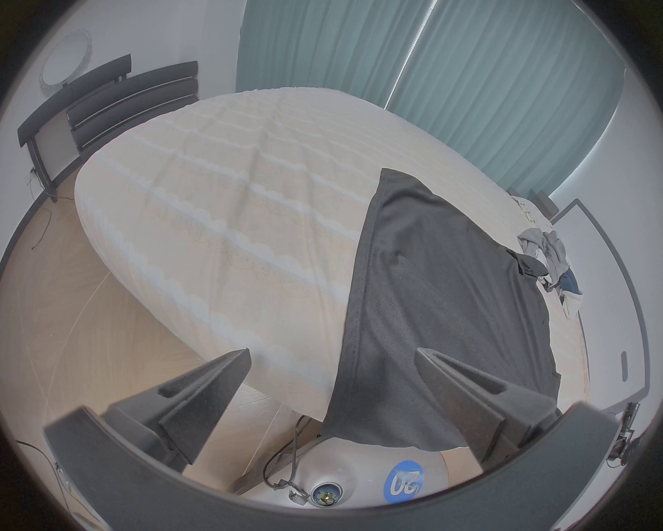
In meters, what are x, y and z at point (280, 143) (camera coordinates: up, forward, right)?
(0.215, 0.274, -0.089)

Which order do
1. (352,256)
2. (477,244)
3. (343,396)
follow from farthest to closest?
(477,244) > (352,256) > (343,396)

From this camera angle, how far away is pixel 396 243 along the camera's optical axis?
0.214 metres

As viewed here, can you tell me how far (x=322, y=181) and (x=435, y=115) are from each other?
1.564 m

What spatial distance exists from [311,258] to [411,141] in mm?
698

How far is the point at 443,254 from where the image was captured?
233 mm

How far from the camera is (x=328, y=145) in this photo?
1.045 ft

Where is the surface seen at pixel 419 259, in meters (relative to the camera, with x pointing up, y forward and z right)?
(0.007, 0.213, 0.112)

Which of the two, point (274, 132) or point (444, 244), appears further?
point (274, 132)

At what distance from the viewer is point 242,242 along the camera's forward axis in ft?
0.530

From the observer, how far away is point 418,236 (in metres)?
0.235

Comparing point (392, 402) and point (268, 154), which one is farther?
point (268, 154)

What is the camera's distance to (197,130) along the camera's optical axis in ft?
0.793

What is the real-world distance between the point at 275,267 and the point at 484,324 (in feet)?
0.913

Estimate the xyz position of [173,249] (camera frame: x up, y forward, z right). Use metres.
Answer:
(0.015, 0.136, -0.151)

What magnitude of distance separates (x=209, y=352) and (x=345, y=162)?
1.098 ft

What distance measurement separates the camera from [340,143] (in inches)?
13.35

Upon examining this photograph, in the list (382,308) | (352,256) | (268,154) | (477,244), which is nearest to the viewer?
(382,308)

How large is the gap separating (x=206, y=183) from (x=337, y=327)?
0.228 m

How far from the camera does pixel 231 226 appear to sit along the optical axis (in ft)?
0.545

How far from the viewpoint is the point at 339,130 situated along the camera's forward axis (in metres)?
0.390

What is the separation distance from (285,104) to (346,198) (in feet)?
1.539

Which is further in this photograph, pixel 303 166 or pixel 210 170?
pixel 303 166
